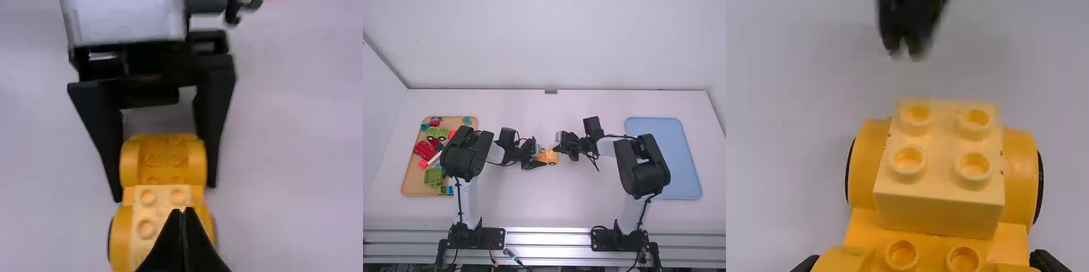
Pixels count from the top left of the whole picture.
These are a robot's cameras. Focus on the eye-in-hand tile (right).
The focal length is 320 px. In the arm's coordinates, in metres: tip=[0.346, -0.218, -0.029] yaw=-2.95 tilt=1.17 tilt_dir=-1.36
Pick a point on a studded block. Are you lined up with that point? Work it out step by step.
Studded block: pixel (938, 213)
Spot straight below the gripper: (925, 270)
Offset right in the image ≈ 0.004 m
Offset up in the image ≈ 0.006 m
Image right, in the arm's axes = (cos(yaw), sin(yaw)) = (cos(-2.95), sin(-2.95)) = (-0.982, -0.190)
Image up, in the arm's axes = (-sin(yaw), cos(yaw)) = (0.190, -0.982)
Move = offset right × image right + offset up × image up = 0.004 × (-0.982, -0.190) + 0.006 × (0.190, -0.982) = (-0.003, -0.007) m
Target = tip + move = (0.346, -0.218) + (-0.003, -0.007) = (0.343, -0.225) m
Length of the move = √((-0.003)² + (-0.007)²) = 0.008 m
Lined up (within 0.02 m)? 0.008 < 0.02, so yes
